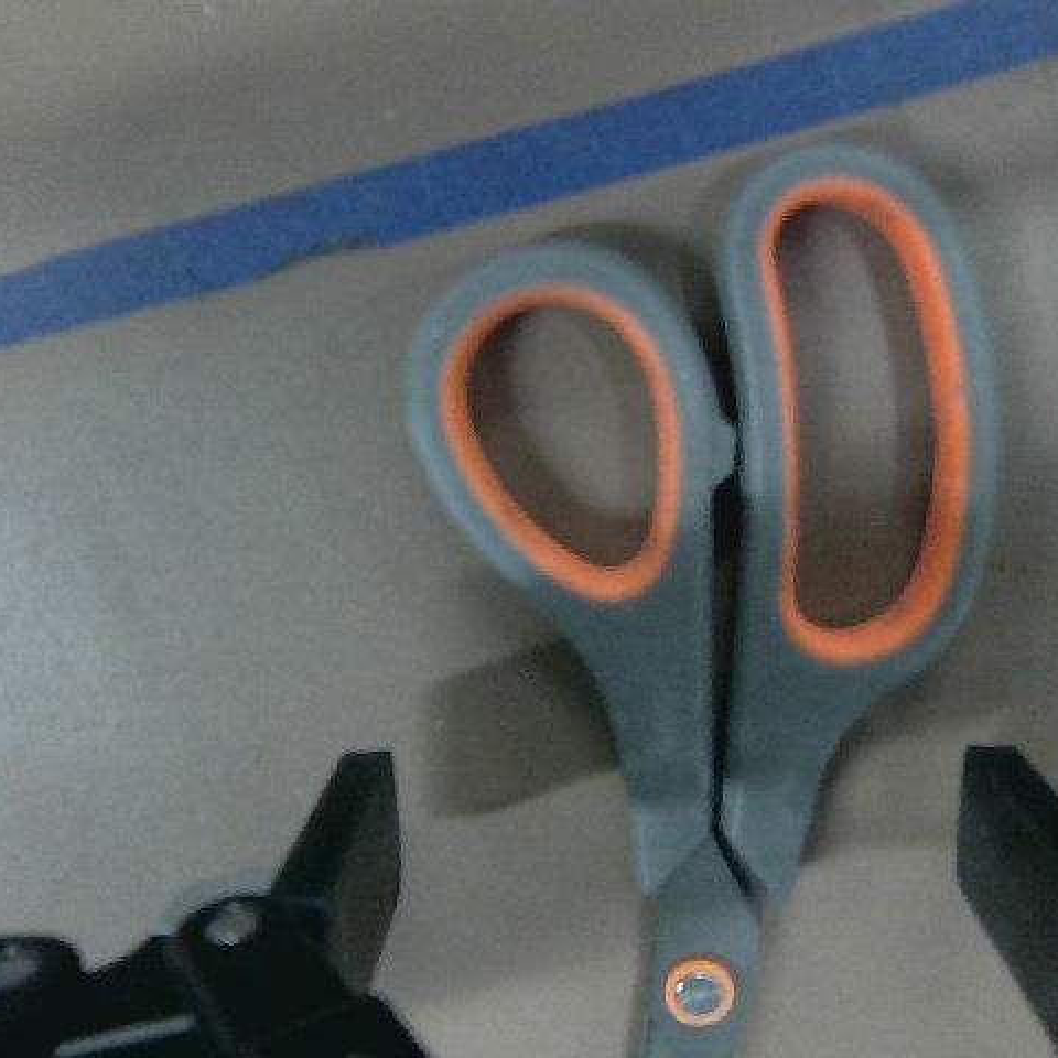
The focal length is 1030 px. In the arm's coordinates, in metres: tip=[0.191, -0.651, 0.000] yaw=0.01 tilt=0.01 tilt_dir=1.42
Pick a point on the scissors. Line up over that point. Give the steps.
Scissors: pixel (724, 814)
Spot straight below the gripper: (681, 777)
Offset right in the image ≈ 0.006 m
Offset up in the image ≈ -0.003 m
Image right, in the arm's axes = (cos(yaw), sin(yaw)) = (cos(0.01), sin(0.01)) = (1.000, 0.010)
Image up, in the arm's axes = (-sin(yaw), cos(yaw)) = (-0.010, 1.000)
Move = offset right · image right + offset up · image up = 0.006 · (1.000, 0.010) + (-0.003) · (-0.010, 1.000) = (0.006, -0.003) m
Target = tip + move = (0.191, -0.651) + (0.006, -0.003) = (0.197, -0.654) m
Distance to move = √(0.006² + (-0.003)²) = 0.007 m
Lined up before the move (within 0.02 m)? 0.007 < 0.02, so yes
